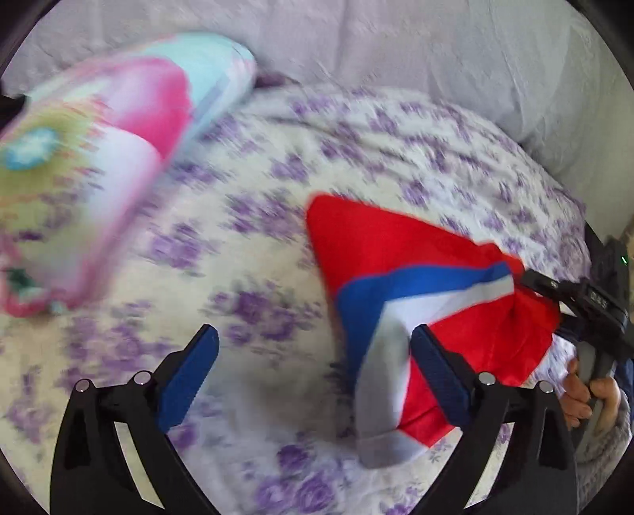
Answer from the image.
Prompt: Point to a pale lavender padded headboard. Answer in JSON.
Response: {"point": [396, 60]}

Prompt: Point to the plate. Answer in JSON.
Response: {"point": null}

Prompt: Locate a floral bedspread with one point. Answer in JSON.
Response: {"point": [238, 258]}

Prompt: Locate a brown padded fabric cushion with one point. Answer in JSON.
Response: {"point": null}

